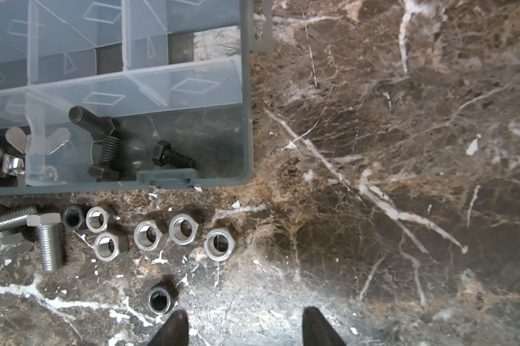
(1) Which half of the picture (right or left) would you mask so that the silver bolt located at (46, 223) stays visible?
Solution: Right.
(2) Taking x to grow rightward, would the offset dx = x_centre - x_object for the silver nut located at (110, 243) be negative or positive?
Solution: Positive.
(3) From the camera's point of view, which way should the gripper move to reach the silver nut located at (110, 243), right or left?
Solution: Left.
